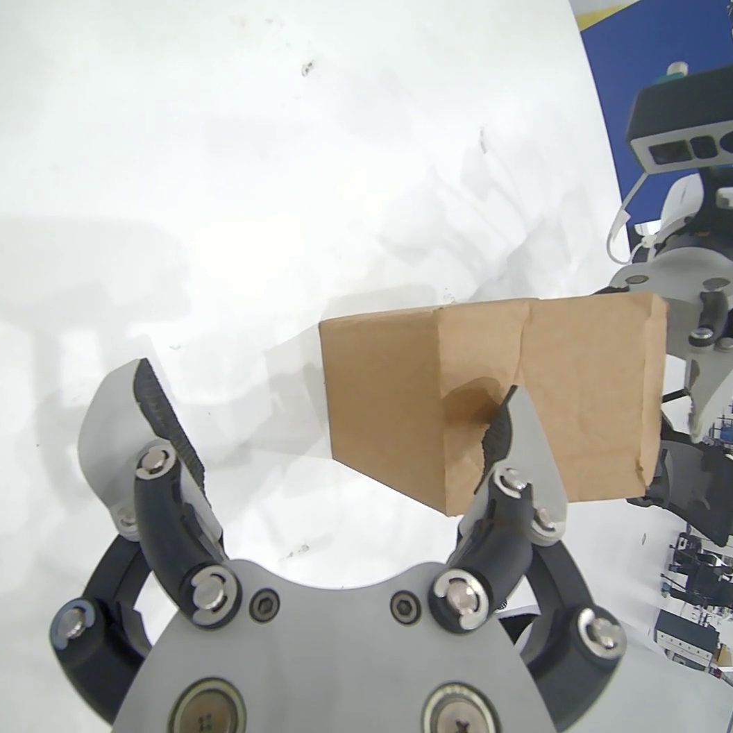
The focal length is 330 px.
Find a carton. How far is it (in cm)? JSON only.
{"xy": [545, 390], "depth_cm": 11.9}
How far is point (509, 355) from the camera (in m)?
0.116
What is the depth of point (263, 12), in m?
0.153
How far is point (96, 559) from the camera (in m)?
0.131
